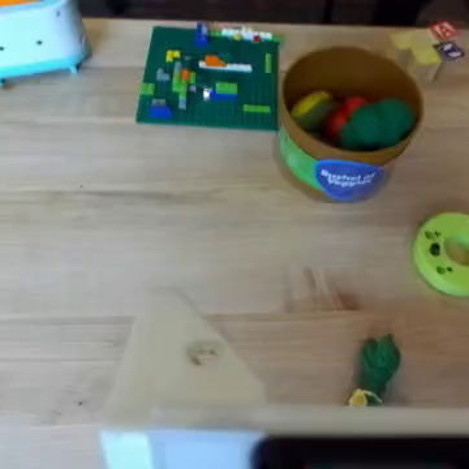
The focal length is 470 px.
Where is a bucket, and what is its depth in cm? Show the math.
Pixel: (340, 175)
Edges: (351, 47), (351, 201)
Size in the image = 201 − 47 = 154 px
Actual size ≈ 15.8 cm
Depth = focal length × actual size / size in the image = 470 × 15.8 / 154 = 48.2 cm
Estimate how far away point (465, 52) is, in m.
0.644
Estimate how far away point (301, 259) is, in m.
0.475
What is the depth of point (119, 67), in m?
0.589
